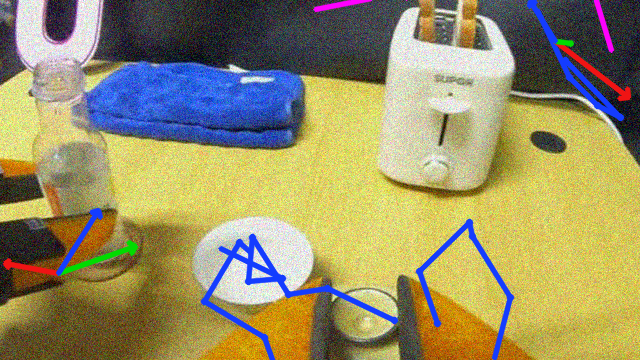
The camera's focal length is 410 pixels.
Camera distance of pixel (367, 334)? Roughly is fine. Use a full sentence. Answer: Seen from the camera, pixel (367, 334) lies at a depth of 5 inches.
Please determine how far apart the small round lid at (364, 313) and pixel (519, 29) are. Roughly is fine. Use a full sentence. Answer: The distance of the small round lid at (364, 313) from pixel (519, 29) is about 22 inches.
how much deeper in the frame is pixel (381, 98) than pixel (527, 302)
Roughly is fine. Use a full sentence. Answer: Behind pixel (527, 302), at a greater camera distance, sits pixel (381, 98), by 13 inches.
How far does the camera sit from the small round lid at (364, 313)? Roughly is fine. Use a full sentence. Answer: The picture puts the small round lid at (364, 313) at a depth of 5 inches.
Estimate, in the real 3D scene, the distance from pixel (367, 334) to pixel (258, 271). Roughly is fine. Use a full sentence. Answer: As the crow flies, pixel (367, 334) to pixel (258, 271) is 7 inches.
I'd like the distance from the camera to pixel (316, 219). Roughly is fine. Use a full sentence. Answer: From the lens, pixel (316, 219) is about 16 inches away.
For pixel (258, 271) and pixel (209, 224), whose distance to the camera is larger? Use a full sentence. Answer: Measured from the camera, the farther of pixel (258, 271) and pixel (209, 224) is pixel (209, 224).
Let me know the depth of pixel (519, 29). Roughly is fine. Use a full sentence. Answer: By my estimate, pixel (519, 29) is 20 inches from the camera.
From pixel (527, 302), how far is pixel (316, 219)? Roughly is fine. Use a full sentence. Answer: The straight-line distance between pixel (527, 302) and pixel (316, 219) is 9 inches.
